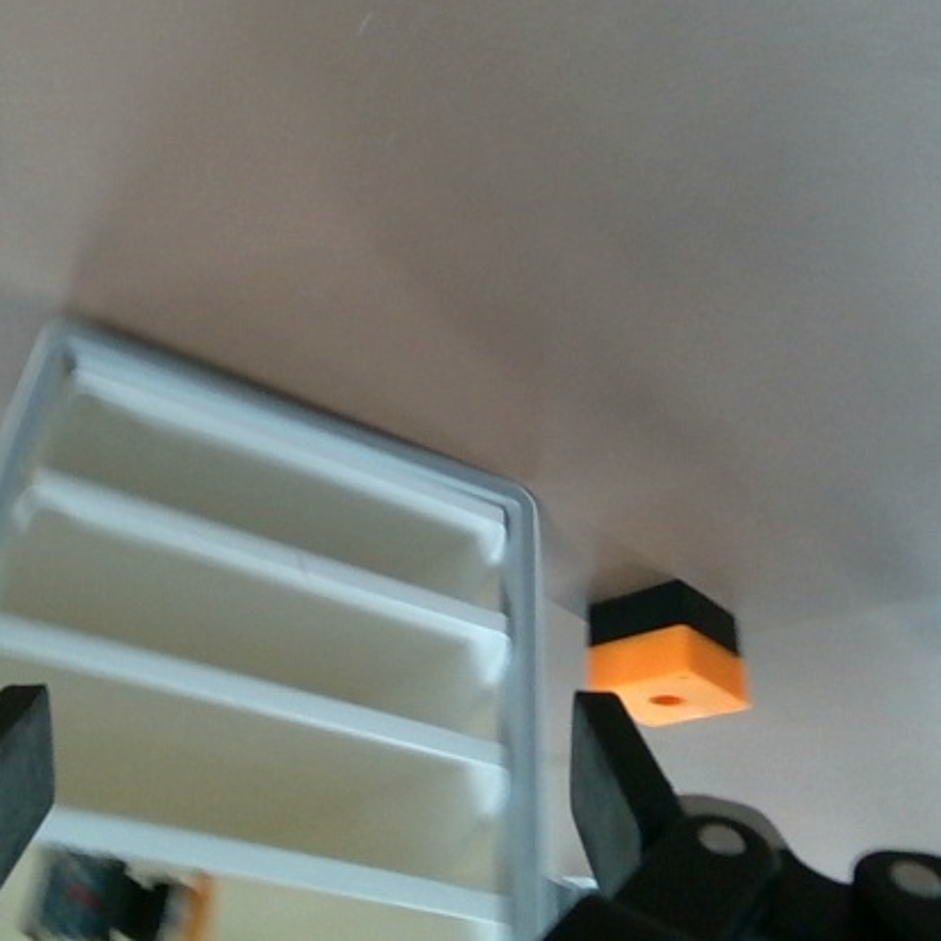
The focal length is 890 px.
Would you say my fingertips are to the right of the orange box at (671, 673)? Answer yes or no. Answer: No
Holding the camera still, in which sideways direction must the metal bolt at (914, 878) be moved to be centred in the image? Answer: Left
